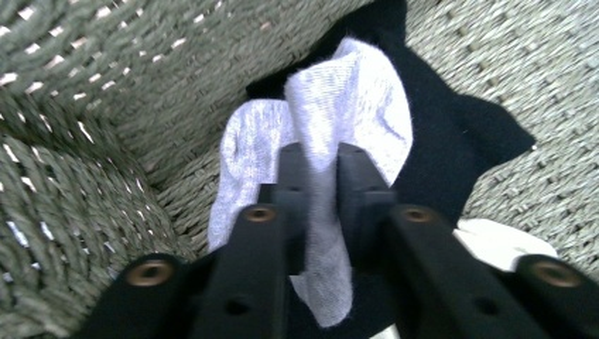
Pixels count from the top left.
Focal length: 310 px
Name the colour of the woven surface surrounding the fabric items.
The woven surface is a greyish-green to beige colour.
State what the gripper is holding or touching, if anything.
The gripper has a light grey piece of fabric pinched between its jaws.
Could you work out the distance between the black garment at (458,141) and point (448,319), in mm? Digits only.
120
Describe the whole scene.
The photo looks down at several pieces of fabric lying on a coarse woven surface that looks like the inside of a basket. A light grey piece lies over a black one, with a bit of white fabric near the bottom right. Dark gripper jaws with round metallic fasteners reach in from the bottom edge.
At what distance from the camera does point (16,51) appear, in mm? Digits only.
93
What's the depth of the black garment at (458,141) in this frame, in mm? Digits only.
150
